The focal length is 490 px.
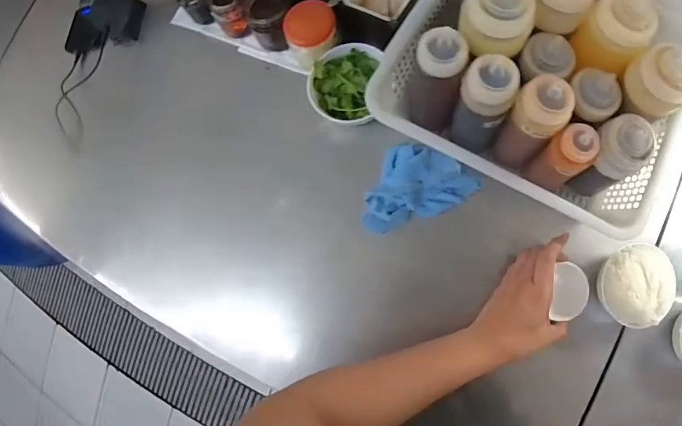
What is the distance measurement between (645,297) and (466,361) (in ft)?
0.763

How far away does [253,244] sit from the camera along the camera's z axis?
2.112 feet

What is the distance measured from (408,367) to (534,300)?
0.161 metres

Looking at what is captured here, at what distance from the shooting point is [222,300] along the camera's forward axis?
653 millimetres

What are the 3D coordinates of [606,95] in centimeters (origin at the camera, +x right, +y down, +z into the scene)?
(25.7, -12.6, 42.5)

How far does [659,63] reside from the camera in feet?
1.244

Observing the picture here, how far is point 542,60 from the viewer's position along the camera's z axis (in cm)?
44.5

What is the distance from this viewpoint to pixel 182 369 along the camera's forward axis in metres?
1.463

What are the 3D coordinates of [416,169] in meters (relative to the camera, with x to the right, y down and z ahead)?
(0.089, -0.051, 0.572)

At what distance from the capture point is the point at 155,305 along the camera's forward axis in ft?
2.227

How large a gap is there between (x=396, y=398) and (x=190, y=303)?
364mm

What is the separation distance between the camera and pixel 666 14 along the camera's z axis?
43.4 cm

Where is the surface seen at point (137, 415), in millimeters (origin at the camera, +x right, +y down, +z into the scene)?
(-755, 647, 1481)

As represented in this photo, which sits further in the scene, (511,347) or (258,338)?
(258,338)

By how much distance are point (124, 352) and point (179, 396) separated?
9.82 inches

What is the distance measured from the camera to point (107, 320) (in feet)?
4.972

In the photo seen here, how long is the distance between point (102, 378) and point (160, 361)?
0.933 ft

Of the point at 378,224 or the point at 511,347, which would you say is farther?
the point at 378,224

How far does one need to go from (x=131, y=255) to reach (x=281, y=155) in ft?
0.955

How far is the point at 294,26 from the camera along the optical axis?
0.567 m
